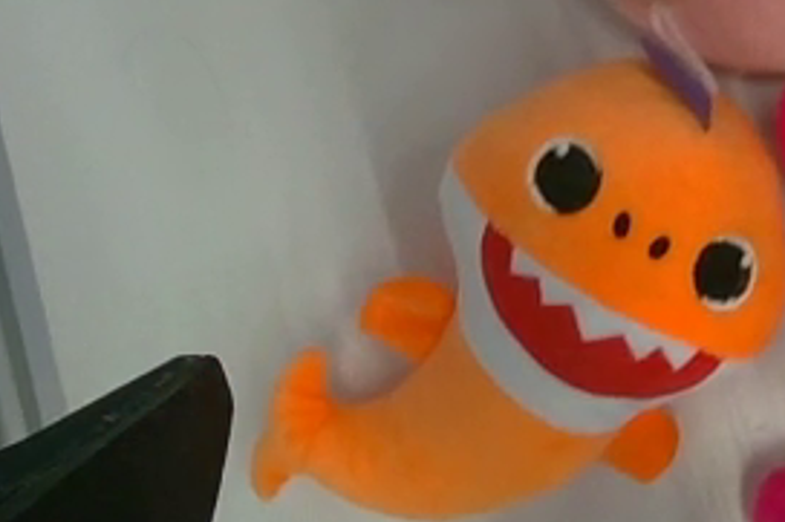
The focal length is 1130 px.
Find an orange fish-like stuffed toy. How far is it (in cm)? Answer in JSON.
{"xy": [616, 209], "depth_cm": 34.3}
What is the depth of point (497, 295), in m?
0.363
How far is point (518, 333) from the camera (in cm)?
36.2
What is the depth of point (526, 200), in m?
0.351
